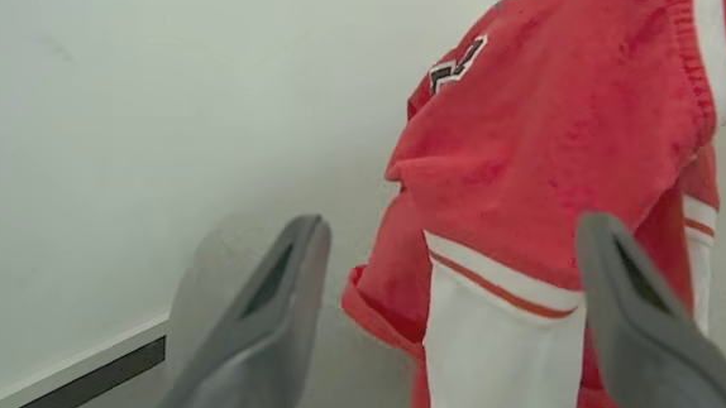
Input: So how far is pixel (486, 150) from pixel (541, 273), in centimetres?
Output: My estimate is 5.1 centimetres.
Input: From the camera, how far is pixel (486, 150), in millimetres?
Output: 223 millimetres from the camera.
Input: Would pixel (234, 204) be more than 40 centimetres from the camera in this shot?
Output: Yes
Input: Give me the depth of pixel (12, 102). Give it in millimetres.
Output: The camera is 618 millimetres from pixel (12, 102).
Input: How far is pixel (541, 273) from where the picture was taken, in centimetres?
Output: I'd estimate 19.9 centimetres.
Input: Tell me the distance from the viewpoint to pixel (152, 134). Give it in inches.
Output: It's 29.3 inches away.
